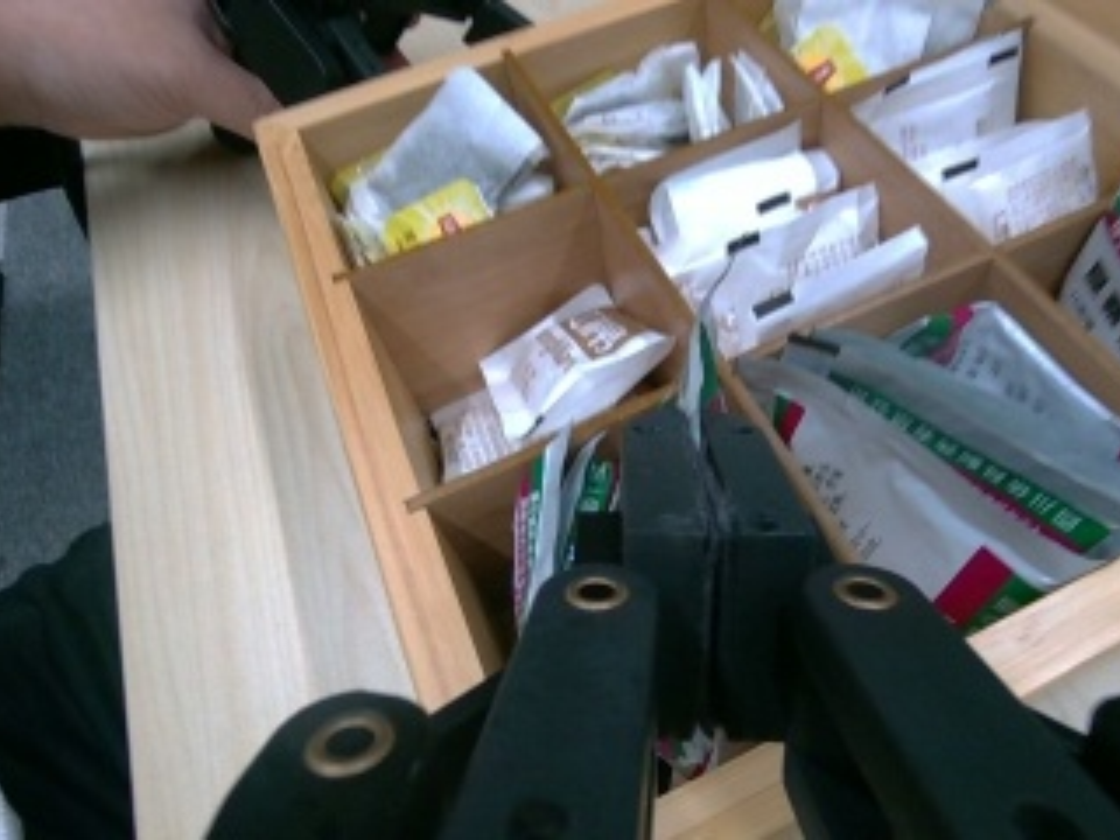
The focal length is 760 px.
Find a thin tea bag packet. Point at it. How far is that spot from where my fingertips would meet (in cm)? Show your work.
Where the fingertips would meet: at (678, 464), depth ≈ 11.2 cm
Thin tea bag packet: at (575, 362), depth ≈ 18.7 cm
Ahead = object depth - fingertip depth = 18.7 - 11.2 = 7.5 cm
Right of the fingertips ≈ -1.9 cm
Down from the fingertips ≈ -2.1 cm
Total distance = sqrt(ahead^2 + right^2 + down^2) = sqrt(7.5^2 + (-1.9)^2 + (-2.1)^2) = 8.0 cm
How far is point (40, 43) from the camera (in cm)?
25.9
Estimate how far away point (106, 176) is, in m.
0.342
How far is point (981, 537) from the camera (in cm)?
14.2
